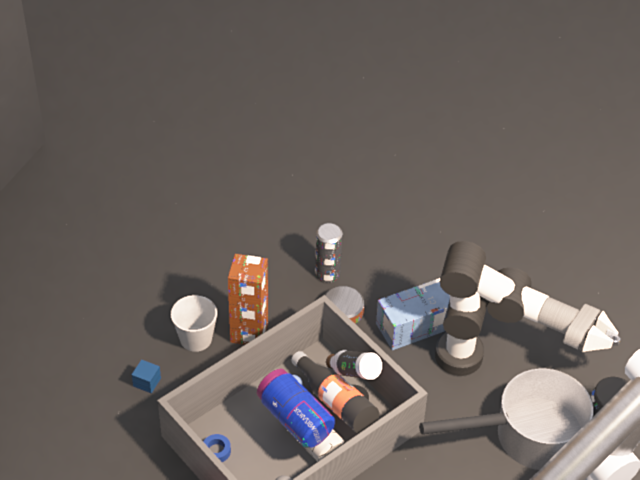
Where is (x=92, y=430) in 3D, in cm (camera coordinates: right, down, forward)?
(-43.4, 36.4, 277.3)

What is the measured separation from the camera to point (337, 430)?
9.123 ft

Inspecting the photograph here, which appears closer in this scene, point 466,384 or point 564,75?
point 466,384

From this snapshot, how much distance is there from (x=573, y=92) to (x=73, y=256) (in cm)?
123.5

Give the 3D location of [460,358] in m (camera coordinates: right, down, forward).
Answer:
(0.277, 0.233, 2.859)

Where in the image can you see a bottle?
[355, 364]

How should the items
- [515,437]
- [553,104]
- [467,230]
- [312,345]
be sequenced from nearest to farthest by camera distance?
[515,437], [312,345], [467,230], [553,104]

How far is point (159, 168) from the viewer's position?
10.603 feet

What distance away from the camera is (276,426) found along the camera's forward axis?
278.4 centimetres

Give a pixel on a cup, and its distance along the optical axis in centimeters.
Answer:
(194, 322), 293.0 centimeters

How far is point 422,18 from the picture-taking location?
11.768 ft

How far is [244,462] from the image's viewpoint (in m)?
2.729

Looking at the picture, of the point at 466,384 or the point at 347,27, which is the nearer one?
the point at 466,384

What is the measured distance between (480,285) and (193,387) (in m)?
0.569

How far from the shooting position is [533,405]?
282.7 centimetres

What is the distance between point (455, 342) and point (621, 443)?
17.35 inches

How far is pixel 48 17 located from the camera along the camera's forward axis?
356.1 cm

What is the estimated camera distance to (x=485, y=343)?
292.9 centimetres

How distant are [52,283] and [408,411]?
0.817 m
